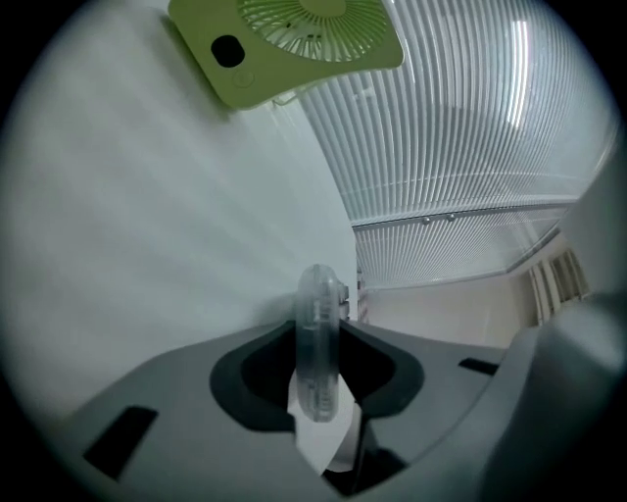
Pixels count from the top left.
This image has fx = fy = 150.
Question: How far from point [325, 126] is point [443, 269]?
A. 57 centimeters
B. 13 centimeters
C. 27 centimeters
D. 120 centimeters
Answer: D

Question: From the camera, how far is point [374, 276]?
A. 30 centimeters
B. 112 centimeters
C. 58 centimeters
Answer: B

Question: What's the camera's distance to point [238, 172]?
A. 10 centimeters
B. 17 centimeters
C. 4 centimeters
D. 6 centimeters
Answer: A

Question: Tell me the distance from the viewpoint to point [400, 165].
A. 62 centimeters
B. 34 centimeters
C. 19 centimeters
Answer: B

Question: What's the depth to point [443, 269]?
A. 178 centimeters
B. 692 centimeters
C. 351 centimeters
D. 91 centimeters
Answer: D

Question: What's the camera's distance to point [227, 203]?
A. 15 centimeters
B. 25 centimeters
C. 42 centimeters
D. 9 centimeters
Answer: D

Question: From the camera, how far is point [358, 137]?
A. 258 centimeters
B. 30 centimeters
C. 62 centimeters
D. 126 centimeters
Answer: B

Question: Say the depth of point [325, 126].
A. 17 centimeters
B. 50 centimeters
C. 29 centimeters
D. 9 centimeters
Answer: C

